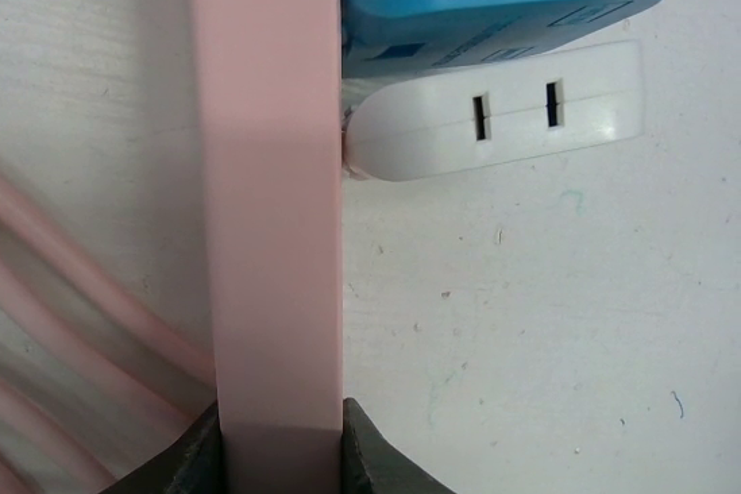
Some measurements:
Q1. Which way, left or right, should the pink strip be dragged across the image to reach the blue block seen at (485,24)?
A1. right

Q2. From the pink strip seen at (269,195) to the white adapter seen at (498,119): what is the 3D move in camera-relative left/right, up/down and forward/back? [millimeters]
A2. 39 millimetres right, 11 millimetres up and 9 millimetres back

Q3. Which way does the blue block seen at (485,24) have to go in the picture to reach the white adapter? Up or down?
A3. down

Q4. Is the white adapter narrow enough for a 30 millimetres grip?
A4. yep

